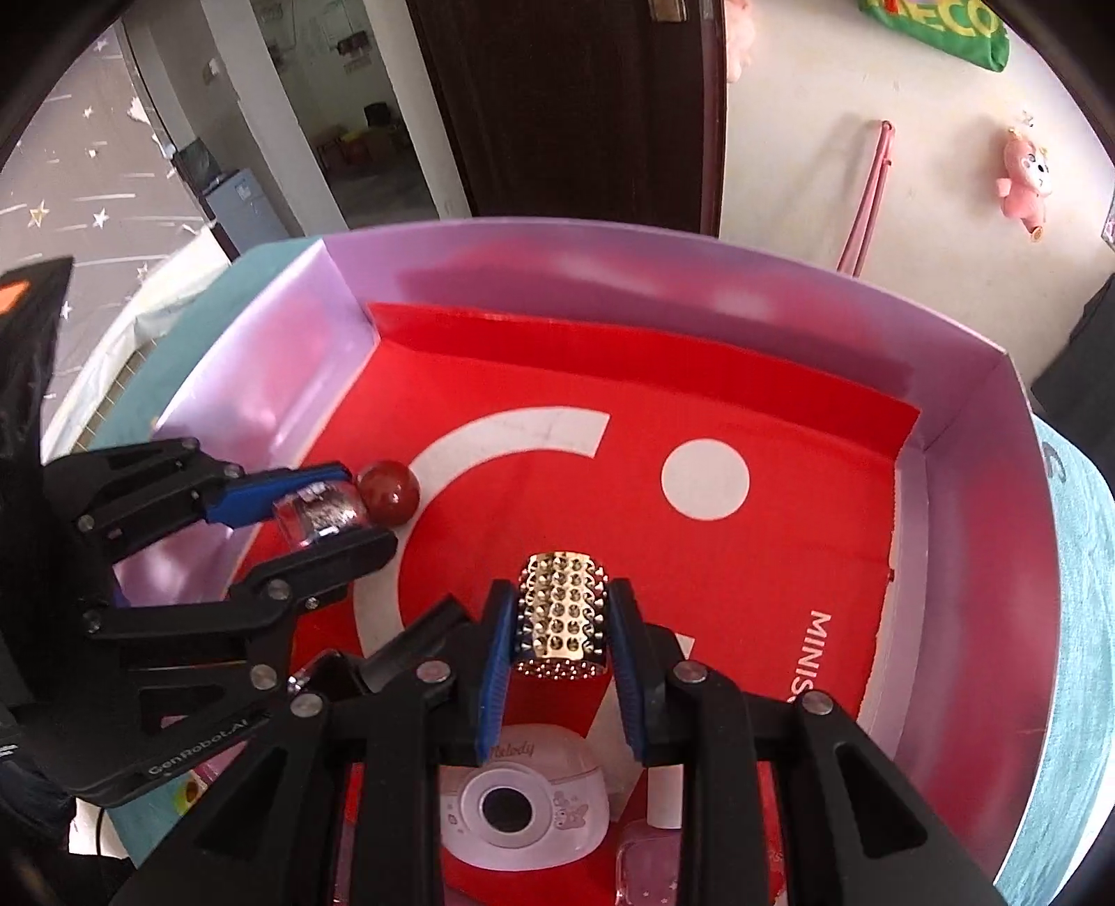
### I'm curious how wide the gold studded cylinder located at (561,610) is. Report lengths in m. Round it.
Maybe 0.02 m.

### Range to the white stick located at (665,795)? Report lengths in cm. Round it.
Close to 9 cm.

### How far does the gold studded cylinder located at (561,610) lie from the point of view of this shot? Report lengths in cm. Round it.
About 10 cm from the camera.

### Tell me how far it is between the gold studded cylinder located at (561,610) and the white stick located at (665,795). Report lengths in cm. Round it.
roughly 6 cm

